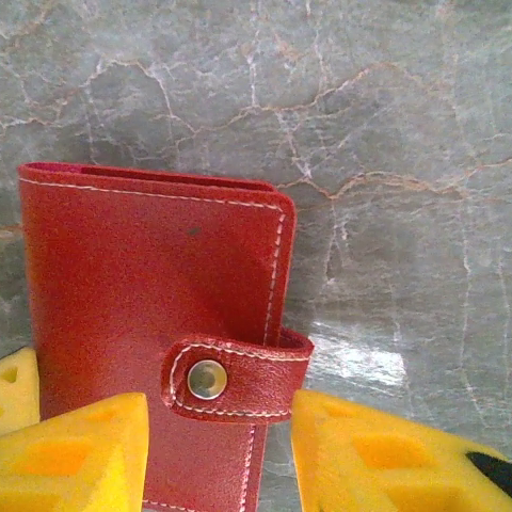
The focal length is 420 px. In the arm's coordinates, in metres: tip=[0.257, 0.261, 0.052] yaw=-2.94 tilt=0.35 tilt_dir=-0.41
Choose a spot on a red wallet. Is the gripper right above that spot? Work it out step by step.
Red wallet: at (159, 269)
Where the gripper would land: (227, 389)
Gap right in the image ≈ -0.020 m
Gap up in the image ≈ 0.027 m
Image right, in the arm's axes = (cos(yaw), sin(yaw)) = (cos(-2.94), sin(-2.94)) = (-0.980, -0.200)
Image up, in the arm's axes = (-sin(yaw), cos(yaw)) = (0.200, -0.980)
Move = gap right × image right + gap up × image up = -0.020 × (-0.980, -0.200) + 0.027 × (0.200, -0.980) = (0.025, -0.022) m
Goal = tip + move = (0.257, 0.261) + (0.025, -0.022) = (0.282, 0.239) m
Length of the move = √(0.025² + (-0.022)²) = 0.033 m
Lined up (within 0.02 m)? 0.033 ≥ 0.02, so no
